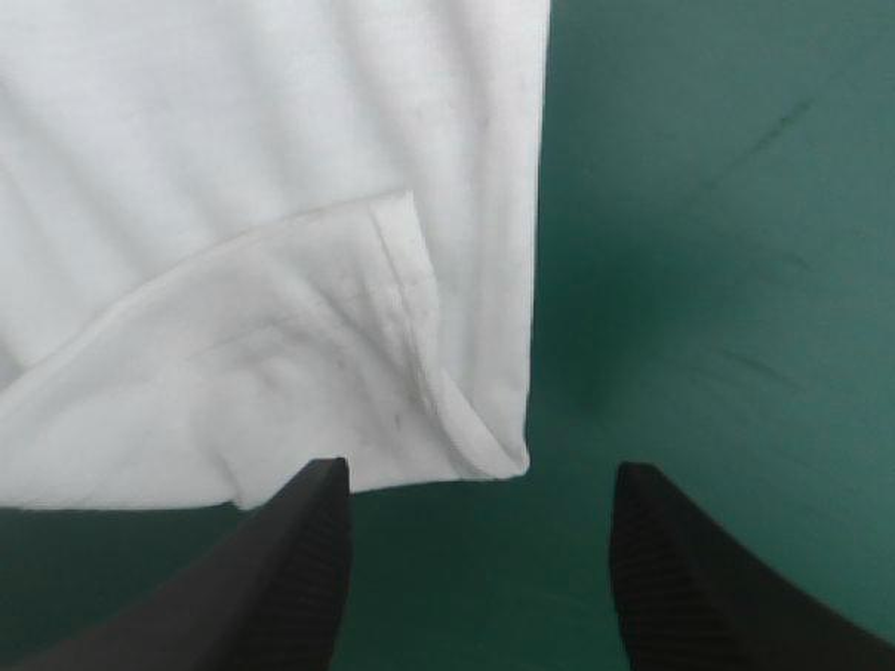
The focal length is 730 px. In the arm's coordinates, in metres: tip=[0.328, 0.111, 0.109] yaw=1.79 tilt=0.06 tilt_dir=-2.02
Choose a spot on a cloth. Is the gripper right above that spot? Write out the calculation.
Cloth: pixel (268, 200)
Going straight down, the gripper lands at: (486, 435)
Error right in the picture ≈ -0.042 m
Error up in the picture ≈ 0.046 m
Picture right, in the arm's axes = (cos(yaw), sin(yaw)) = (cos(1.79), sin(1.79)) = (-0.217, 0.976)
Picture up, in the arm's axes = (-sin(yaw), cos(yaw)) = (-0.976, -0.217)
Move = error right × picture right + error up × picture up = -0.042 × (-0.217, 0.976) + 0.046 × (-0.976, -0.217) = (-0.036, -0.051) m
Goal = tip + move = (0.328, 0.111) + (-0.036, -0.051) = (0.292, 0.060) m
Distance to move = √((-0.036)² + (-0.051)²) = 0.062 m
Lined up (within 0.02 m)? 0.062 ≥ 0.02, so no
